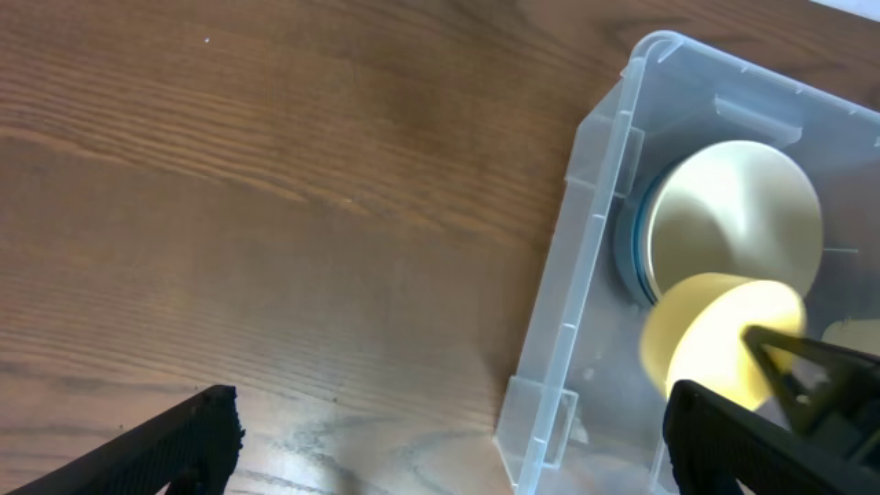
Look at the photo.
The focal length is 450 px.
is the container at (692, 98) on the gripper's right side
Yes.
Camera-to-container at (692, 98) range in cm? Digits only.
38.9
To have my jaws aim straight at the container at (692, 98), which way in my camera view: up or down?
up
